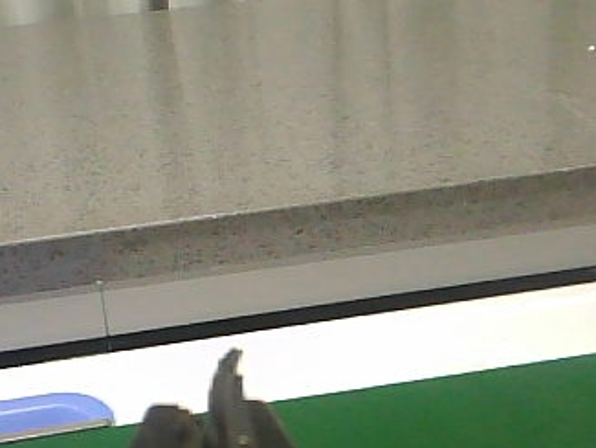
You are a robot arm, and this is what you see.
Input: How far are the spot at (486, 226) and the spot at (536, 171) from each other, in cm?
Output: Around 4.8 cm.
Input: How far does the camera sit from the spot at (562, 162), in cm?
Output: Maybe 64.1 cm.
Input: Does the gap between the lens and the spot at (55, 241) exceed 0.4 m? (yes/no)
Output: Yes
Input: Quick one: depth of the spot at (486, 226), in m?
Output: I'd say 0.636 m.
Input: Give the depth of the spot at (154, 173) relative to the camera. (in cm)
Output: That's 65.2 cm.
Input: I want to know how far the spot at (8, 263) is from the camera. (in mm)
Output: Depth: 562 mm.
